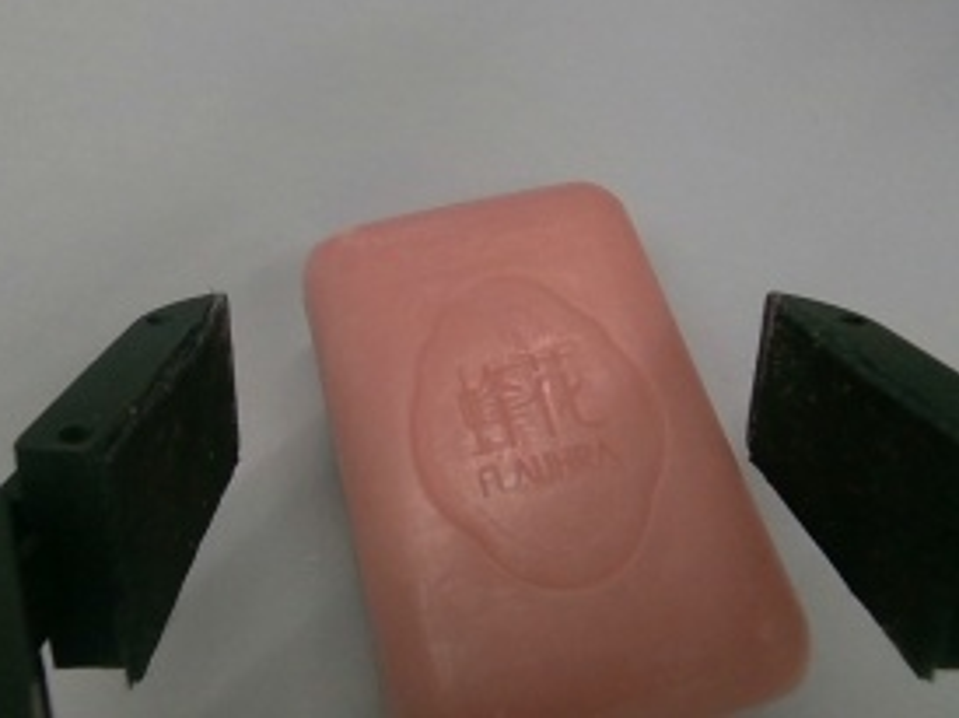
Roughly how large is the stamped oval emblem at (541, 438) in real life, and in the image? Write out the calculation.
Physical size ≈ 3.8 cm
Endpoints: (434, 331), (639, 537)
Size in pixels = √((639 − 434)² + (537 − 331)²) = 291 px
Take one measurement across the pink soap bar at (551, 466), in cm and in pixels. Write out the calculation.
Physical size ≈ 5.0 cm
Endpoints: (351, 507), (718, 433)
Size in pixels = √((718 − 351)² + (507 − 433)²) = 374 px
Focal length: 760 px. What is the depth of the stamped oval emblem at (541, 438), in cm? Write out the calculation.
Depth = focal length × physical size ÷ size in pixels = 760 × 3.8 ÷ 291 = 9.9 cm
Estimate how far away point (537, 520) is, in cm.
9.5
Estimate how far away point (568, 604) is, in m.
0.091
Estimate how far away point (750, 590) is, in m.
0.092
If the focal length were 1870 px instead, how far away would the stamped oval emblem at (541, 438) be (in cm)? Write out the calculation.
Depth = focal length × physical size ÷ size in pixels = 1870 × 3.8 ÷ 291 = 24.4 cm
